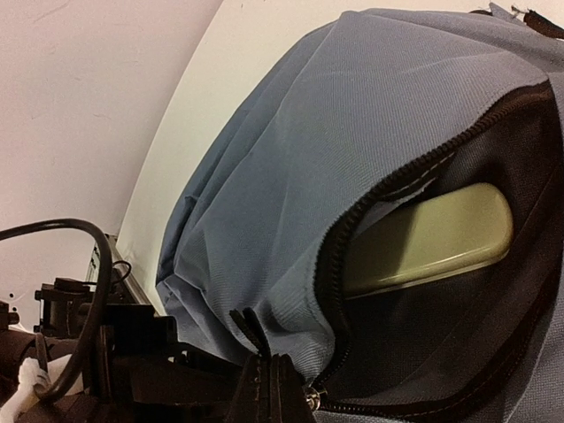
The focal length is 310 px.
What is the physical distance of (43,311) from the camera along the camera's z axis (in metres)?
0.30

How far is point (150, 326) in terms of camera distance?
0.15 metres

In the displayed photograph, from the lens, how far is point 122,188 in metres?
0.54

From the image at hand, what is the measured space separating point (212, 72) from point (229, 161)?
0.29m

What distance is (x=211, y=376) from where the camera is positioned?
0.12 m

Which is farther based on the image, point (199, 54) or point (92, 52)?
point (199, 54)

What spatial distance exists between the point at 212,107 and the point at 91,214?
32.4 centimetres

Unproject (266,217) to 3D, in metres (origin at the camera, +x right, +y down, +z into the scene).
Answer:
(-0.009, 0.003, 0.169)

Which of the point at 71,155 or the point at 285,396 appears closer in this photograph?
the point at 285,396

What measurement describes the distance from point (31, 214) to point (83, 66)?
0.28 metres

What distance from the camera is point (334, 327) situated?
10.8 centimetres

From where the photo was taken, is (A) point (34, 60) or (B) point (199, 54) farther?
(B) point (199, 54)

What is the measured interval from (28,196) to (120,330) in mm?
468

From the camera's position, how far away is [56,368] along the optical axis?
0.360 feet

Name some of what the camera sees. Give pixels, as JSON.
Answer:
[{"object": "student bag", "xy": [290, 176]}]

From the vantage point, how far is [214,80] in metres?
0.44

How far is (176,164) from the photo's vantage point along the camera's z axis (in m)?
0.45

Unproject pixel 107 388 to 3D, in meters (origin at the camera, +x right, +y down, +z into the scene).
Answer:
(-0.075, 0.076, 0.101)
